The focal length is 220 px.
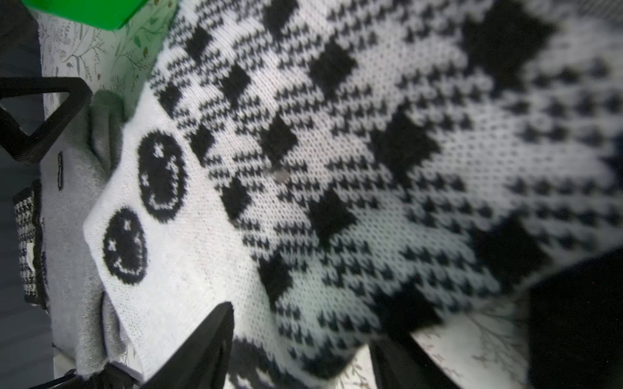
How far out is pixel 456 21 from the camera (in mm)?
72

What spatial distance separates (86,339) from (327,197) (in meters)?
0.311

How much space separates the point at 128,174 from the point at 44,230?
287 millimetres

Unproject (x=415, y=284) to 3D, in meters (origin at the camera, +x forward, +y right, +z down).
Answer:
(0.081, 0.042, 0.032)

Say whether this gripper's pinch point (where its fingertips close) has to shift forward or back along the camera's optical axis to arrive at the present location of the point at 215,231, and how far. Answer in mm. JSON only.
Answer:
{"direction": "forward", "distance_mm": 33}

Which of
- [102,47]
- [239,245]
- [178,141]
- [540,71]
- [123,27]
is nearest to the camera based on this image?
[540,71]

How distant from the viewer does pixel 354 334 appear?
8.8cm

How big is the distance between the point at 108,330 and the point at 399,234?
0.323m

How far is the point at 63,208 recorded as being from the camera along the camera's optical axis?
11.14 inches

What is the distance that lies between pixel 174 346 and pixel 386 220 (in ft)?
0.534

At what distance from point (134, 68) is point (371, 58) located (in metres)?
0.333

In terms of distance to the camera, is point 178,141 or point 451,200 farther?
point 178,141

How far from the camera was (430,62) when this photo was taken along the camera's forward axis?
0.249ft

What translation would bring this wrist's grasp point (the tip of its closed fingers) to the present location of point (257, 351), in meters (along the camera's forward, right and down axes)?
(0.016, -0.024, 0.026)

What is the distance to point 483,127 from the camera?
0.070 m

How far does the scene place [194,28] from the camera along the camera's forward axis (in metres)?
0.129

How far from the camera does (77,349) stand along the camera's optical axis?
232 mm

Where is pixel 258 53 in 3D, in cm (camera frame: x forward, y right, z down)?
(10.9, -2.3, -6.5)

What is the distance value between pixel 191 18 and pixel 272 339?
175 millimetres

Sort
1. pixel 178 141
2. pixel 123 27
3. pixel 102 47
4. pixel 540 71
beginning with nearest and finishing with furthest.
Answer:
pixel 540 71 < pixel 178 141 < pixel 123 27 < pixel 102 47

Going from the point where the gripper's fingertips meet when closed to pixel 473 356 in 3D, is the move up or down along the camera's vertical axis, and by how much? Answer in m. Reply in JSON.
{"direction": "down", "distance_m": 0.023}

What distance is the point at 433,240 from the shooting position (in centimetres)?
8.0

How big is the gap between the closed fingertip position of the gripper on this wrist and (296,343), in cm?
1.6

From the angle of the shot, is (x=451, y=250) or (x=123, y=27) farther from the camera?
(x=123, y=27)

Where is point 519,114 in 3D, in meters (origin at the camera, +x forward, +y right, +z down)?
(0.066, 0.065, -0.022)

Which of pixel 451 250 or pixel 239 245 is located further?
pixel 239 245

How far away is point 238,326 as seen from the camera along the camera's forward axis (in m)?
0.116
